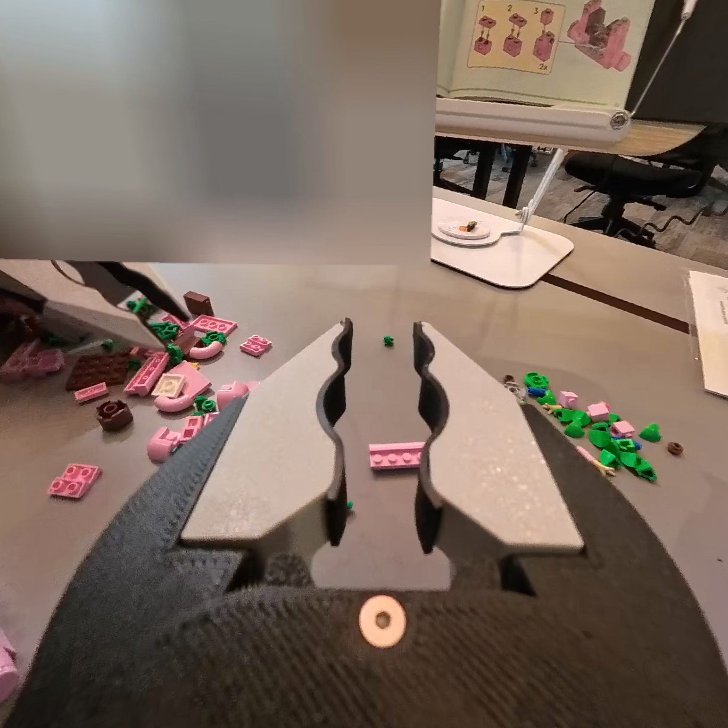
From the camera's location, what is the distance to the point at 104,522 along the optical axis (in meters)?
0.187

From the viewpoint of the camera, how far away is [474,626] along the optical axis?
4.9cm

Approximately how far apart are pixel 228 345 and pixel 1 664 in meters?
0.192

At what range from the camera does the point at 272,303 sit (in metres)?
0.333

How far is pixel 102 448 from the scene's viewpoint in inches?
8.62

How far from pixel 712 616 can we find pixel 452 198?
539 mm

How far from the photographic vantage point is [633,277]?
382mm

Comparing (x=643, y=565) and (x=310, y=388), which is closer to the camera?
(x=643, y=565)

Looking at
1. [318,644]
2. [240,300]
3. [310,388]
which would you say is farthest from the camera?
[240,300]

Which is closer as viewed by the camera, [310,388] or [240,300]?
[310,388]

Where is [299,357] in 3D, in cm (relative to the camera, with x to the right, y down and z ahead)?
(-1.8, -0.2, 11.1)

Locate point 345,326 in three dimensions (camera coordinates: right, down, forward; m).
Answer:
(-0.006, -0.012, 0.123)

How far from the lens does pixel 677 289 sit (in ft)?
1.201

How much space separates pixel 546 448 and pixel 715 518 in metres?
0.189

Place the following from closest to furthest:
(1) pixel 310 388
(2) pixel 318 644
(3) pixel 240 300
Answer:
1. (2) pixel 318 644
2. (1) pixel 310 388
3. (3) pixel 240 300

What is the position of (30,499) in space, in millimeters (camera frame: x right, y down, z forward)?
(-162, 66, 196)

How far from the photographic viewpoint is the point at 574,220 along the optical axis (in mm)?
2435

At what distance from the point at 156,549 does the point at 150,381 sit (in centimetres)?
20.8

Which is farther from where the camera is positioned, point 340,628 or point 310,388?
point 310,388

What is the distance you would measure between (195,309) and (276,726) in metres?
0.310

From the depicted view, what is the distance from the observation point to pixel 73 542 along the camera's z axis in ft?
0.593

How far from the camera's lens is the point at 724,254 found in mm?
2083

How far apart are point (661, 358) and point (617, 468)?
0.436ft
